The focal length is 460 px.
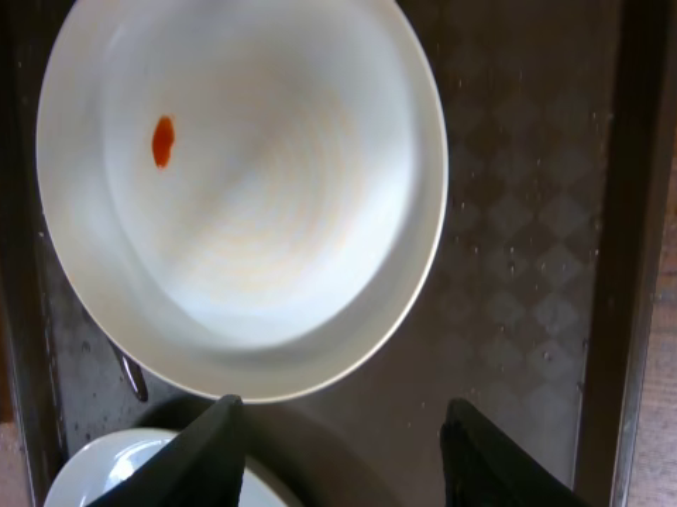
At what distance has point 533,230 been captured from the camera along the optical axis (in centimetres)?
16.6

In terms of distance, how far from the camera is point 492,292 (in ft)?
0.574

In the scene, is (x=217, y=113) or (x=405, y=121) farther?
(x=217, y=113)

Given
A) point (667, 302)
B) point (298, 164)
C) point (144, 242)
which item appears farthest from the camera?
point (144, 242)

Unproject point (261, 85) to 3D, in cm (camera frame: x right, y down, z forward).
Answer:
(-3.3, -7.2, 19.4)

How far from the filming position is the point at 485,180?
169 millimetres

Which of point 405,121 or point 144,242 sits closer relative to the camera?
point 405,121

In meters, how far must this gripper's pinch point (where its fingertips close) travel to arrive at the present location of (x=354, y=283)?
0.100

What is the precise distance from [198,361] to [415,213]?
125mm

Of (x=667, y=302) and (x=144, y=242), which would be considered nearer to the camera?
(x=667, y=302)

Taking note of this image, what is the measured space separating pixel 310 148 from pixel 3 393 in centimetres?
25.8

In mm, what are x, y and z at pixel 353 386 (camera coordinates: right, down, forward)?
(7, 59, 202)

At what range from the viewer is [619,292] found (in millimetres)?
159

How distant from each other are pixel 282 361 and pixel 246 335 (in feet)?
0.076

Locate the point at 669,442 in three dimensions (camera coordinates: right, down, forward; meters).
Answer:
(0.121, 0.069, 0.164)

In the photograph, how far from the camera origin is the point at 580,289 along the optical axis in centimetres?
16.4

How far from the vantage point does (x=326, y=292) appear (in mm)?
198

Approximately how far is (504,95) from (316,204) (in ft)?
0.273

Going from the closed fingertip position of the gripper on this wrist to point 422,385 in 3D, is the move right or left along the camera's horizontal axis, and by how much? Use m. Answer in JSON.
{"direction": "right", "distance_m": 0.035}

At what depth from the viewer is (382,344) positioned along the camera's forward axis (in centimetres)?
19.4

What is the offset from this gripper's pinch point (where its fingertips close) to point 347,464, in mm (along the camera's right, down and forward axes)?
(4, 62, 115)

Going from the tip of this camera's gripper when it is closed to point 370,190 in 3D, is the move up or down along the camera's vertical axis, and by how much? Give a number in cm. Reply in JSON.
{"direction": "up", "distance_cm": 5.9}

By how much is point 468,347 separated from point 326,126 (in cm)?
10.6

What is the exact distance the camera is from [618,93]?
0.493 feet

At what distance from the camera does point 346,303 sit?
19.5cm

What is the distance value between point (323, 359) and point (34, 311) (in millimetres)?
179

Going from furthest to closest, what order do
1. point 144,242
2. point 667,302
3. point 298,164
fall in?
1. point 144,242
2. point 298,164
3. point 667,302
